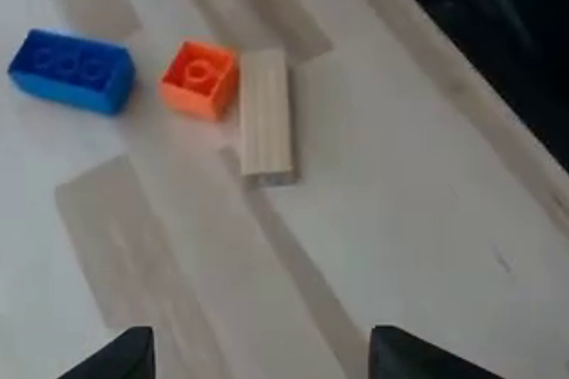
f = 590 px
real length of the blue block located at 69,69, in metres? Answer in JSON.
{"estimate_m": 0.069}
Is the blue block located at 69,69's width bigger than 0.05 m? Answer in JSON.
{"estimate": false}
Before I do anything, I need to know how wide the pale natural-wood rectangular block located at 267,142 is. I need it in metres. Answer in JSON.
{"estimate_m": 0.024}
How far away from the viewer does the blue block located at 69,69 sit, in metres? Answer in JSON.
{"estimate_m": 0.331}
